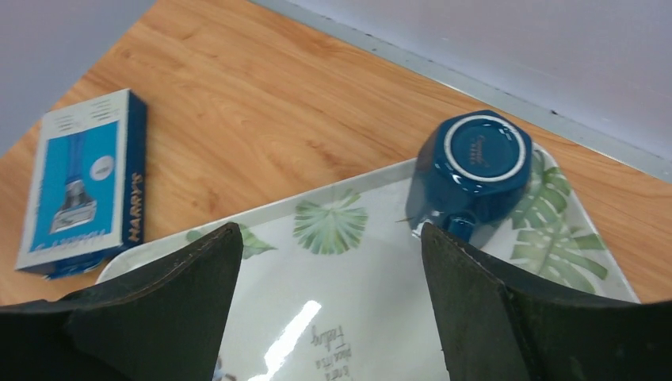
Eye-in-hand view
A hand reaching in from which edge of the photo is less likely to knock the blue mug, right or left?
Left.
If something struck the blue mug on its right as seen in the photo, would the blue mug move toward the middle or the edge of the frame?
The middle.
